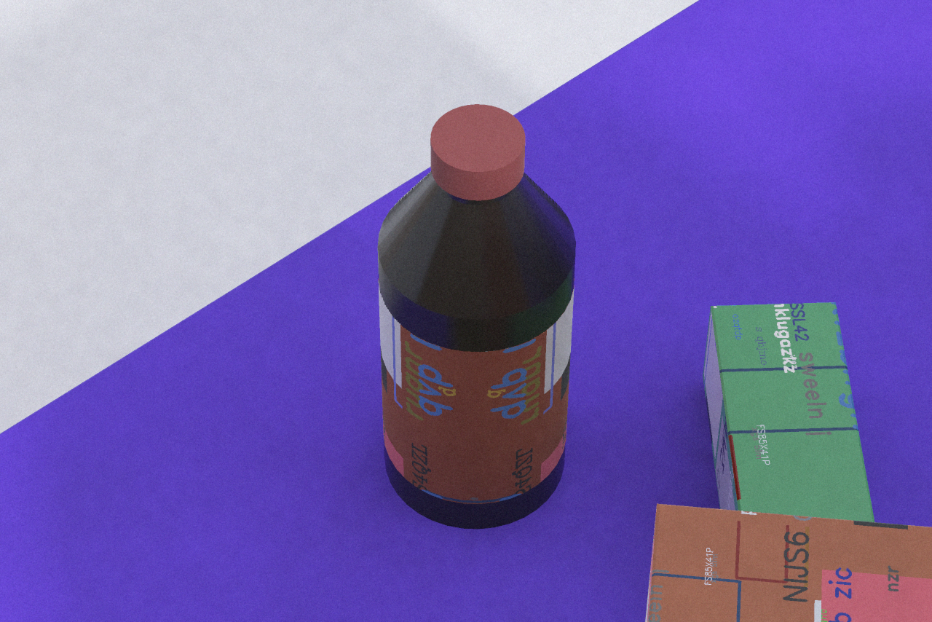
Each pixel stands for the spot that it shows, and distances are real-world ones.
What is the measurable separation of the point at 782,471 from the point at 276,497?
18.2cm

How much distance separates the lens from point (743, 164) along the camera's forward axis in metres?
1.049

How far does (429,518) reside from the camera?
933mm

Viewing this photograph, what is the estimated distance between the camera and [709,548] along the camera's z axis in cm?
69.1

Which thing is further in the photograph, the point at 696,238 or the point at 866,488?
the point at 696,238

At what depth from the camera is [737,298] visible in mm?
1002

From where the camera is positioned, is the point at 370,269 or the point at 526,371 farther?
the point at 370,269

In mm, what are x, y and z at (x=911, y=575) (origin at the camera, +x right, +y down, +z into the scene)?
(116, 69, 685)

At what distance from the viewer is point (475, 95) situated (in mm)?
2088

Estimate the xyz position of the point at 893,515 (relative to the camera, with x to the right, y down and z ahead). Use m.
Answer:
(0.152, 0.073, 0.936)

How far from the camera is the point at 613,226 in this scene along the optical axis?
1.027 metres

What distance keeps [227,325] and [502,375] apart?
162 mm

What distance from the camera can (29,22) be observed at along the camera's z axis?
2.140m

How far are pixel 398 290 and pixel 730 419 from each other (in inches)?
5.28

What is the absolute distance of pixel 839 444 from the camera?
90.2 cm

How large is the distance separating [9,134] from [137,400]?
44.37 inches

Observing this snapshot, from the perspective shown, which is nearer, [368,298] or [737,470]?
[737,470]
